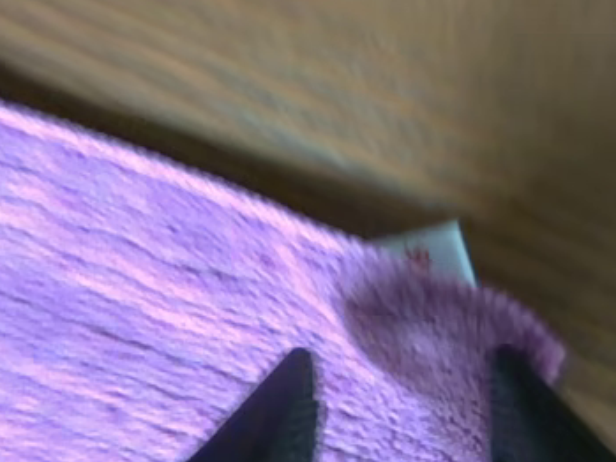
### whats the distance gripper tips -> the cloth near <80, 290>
7.5cm

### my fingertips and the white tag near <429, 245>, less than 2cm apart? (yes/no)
no

